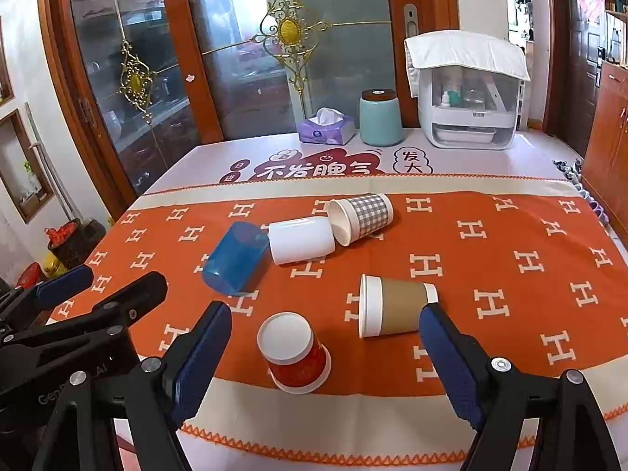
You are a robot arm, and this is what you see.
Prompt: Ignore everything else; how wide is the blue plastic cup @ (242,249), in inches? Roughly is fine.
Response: Approx. 3 in.

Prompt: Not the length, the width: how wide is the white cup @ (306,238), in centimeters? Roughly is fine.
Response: Approx. 6 cm.

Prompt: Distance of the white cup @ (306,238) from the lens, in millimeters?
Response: Approx. 415 mm.

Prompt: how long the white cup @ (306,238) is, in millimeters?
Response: Approx. 93 mm.

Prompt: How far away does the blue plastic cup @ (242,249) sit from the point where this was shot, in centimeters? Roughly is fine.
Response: Approx. 41 cm.

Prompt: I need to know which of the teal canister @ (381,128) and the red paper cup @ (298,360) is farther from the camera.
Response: The teal canister.

